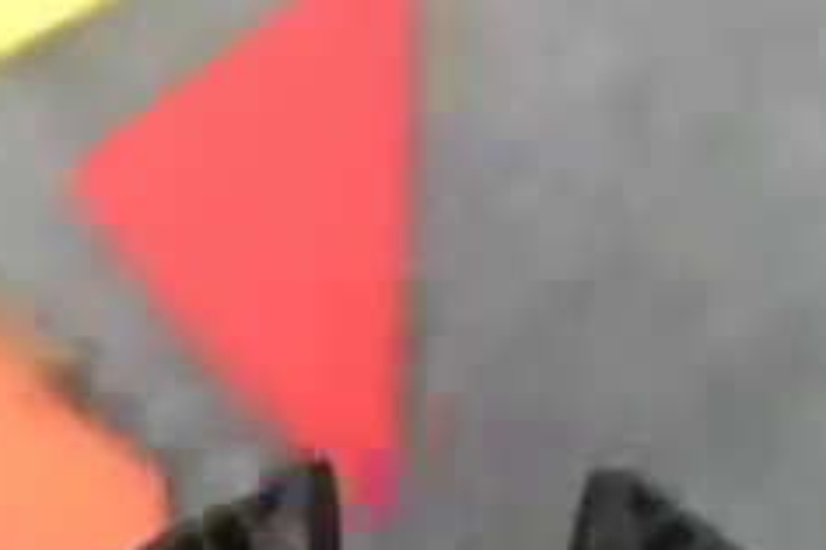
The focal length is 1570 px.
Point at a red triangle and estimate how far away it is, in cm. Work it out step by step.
Pixel: (253, 197)
Edges: (78, 191), (410, 207)
Size in the image = √((410 - 78)² + (207 - 191)²) = 332 px
True size ≈ 4.9 cm
Depth = focal length · true size / size in the image = 1570 · 4.9 / 332 = 23.2 cm
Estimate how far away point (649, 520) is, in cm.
12.1
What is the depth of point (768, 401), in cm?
25.1
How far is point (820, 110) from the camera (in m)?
0.265
